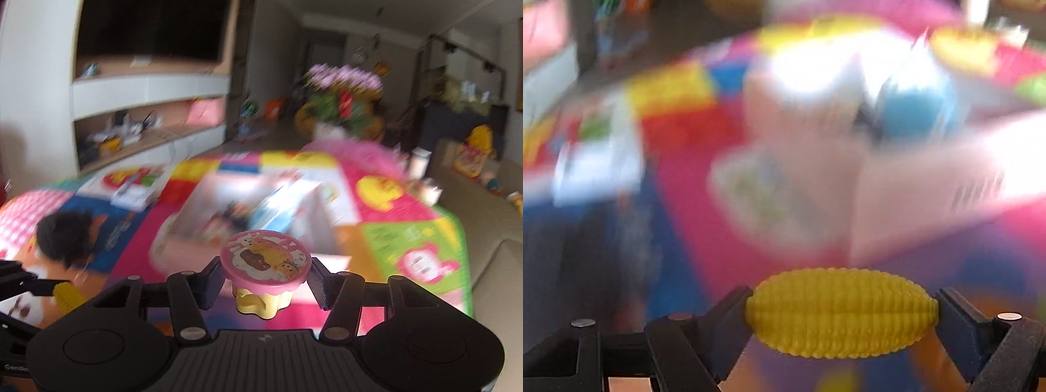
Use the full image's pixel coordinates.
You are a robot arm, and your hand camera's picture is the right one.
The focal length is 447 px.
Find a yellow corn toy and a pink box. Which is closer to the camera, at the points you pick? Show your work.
Yellow corn toy: at (842, 311), depth ≈ 12.7 cm
Pink box: at (935, 177), depth ≈ 26.1 cm
Compare the depths: 12.7 < 26.1
Answer: yellow corn toy
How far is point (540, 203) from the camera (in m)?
0.293
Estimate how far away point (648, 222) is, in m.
0.286
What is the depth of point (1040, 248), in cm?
27.5
